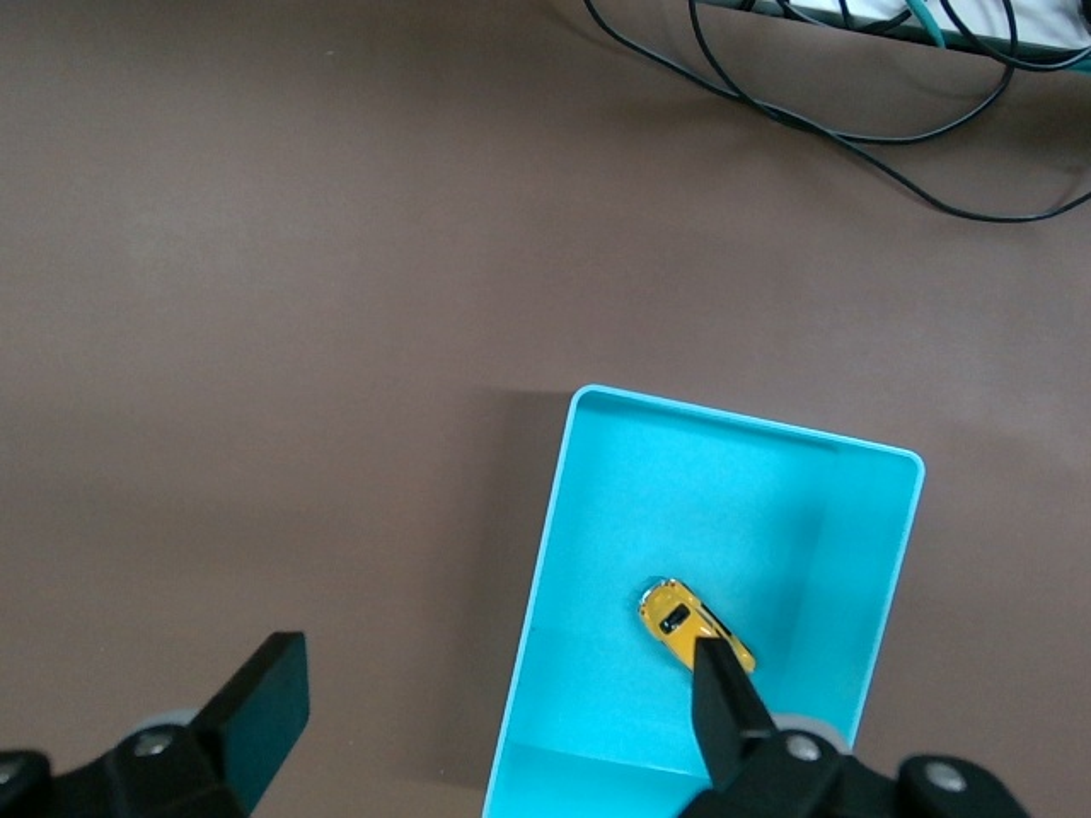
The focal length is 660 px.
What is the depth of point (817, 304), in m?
0.53
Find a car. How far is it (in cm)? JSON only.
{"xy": [691, 624], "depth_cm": 48.8}
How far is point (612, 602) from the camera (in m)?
0.54
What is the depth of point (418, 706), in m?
0.54
